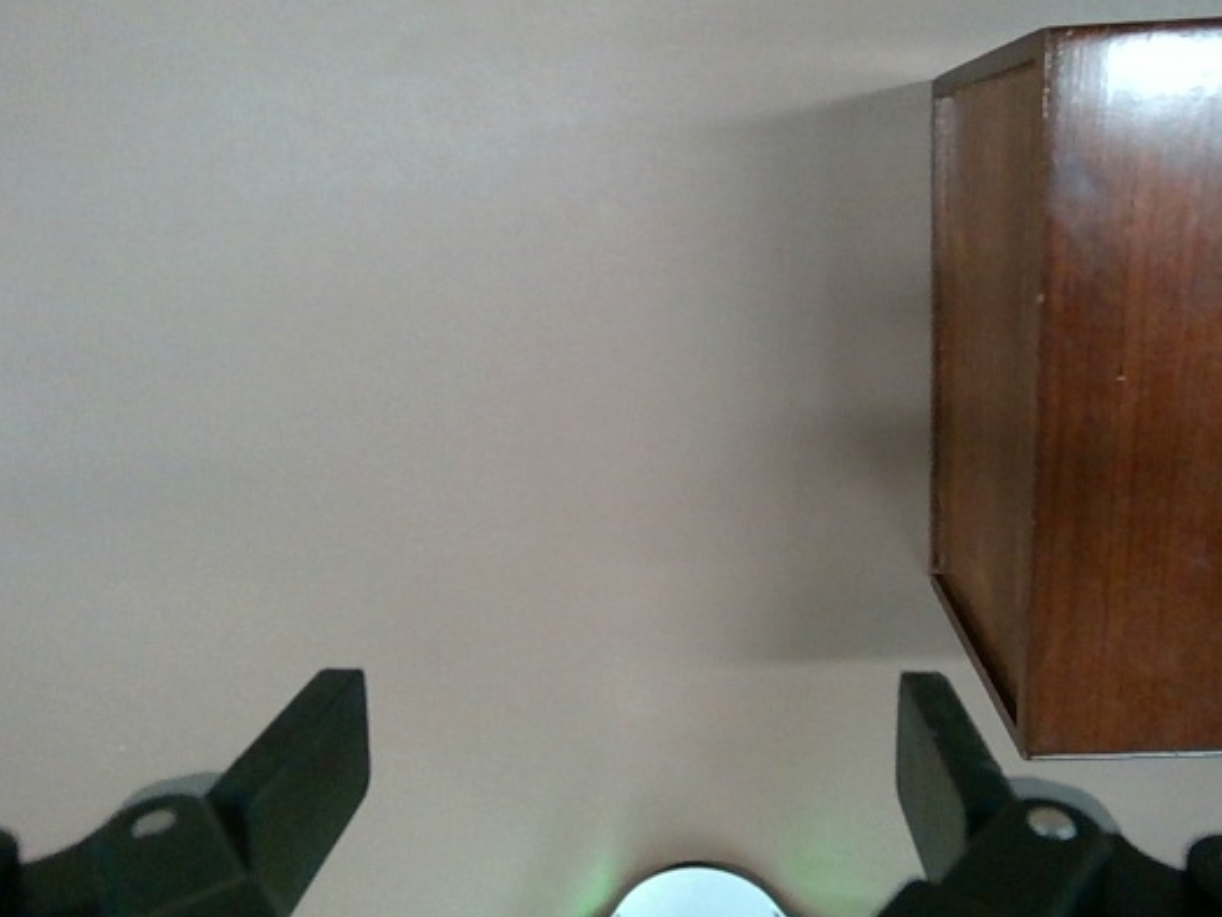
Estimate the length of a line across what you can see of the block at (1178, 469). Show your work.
Physical size ≈ 34.1 cm
Opposite edges: (1178, 22), (1178, 750)
Apparent size = 750 - 22 = 728 px
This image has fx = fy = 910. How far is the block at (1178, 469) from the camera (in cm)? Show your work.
Depth = focal length * physical size / apparent size = 910 * 34.1 / 728 = 42.6 cm
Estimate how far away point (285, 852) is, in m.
0.124
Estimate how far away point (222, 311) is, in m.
0.633
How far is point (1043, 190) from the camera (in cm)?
39.1
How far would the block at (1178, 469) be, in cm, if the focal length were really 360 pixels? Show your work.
Depth = focal length * physical size / apparent size = 360 * 34.1 / 728 = 16.9 cm
